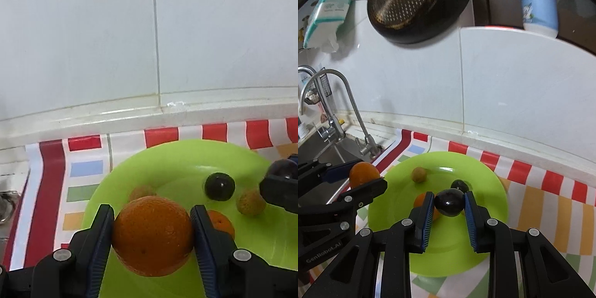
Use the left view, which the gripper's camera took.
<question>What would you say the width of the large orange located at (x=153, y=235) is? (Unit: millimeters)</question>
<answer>36 mm, roughly.</answer>
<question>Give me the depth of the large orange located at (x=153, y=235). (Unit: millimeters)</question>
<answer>Roughly 95 mm from the viewpoint.</answer>
